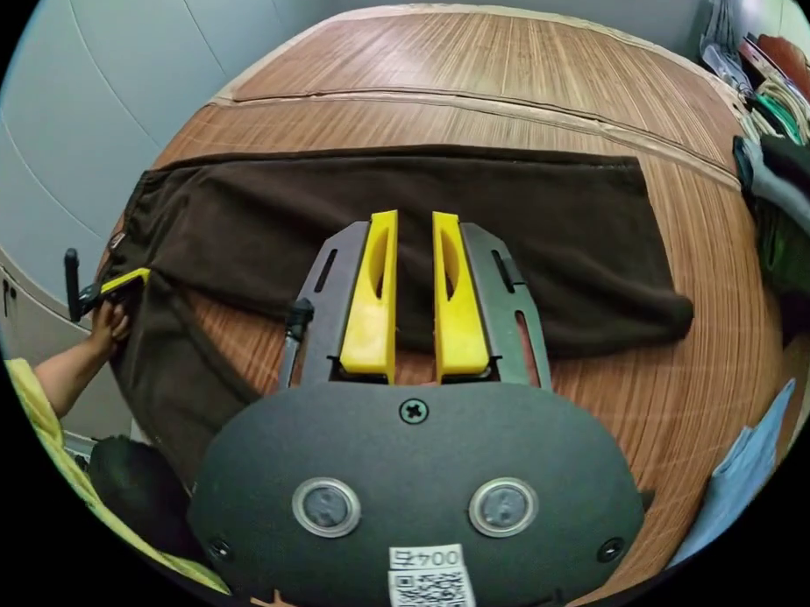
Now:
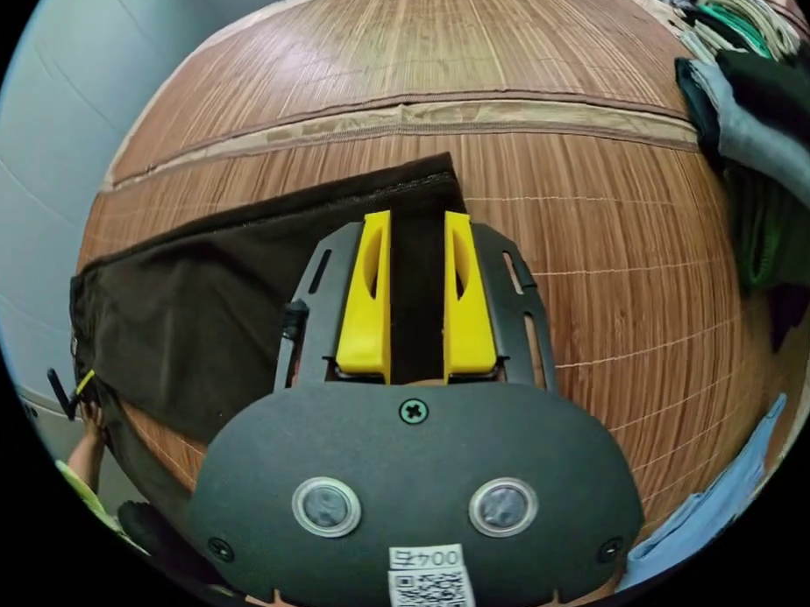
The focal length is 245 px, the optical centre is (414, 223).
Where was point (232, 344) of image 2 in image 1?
[504, 233]
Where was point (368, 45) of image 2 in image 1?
[552, 72]
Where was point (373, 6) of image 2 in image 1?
[535, 40]
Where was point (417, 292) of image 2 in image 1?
[634, 215]
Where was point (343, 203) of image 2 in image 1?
[586, 161]
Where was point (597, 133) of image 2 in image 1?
[691, 169]
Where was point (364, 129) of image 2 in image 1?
[578, 126]
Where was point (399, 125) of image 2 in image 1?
[599, 132]
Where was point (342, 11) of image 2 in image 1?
[507, 34]
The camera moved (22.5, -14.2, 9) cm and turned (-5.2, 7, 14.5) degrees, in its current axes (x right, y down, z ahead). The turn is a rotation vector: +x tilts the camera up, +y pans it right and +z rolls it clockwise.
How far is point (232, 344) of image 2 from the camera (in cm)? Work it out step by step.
Match in image 1: (504, 233)
Lens distortion: too large to triangulate
Estimated depth ≈ 16.9 cm
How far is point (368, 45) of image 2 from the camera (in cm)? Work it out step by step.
Match in image 1: (552, 72)
Lens distortion: too large to triangulate
Estimated depth ≈ 32.9 cm
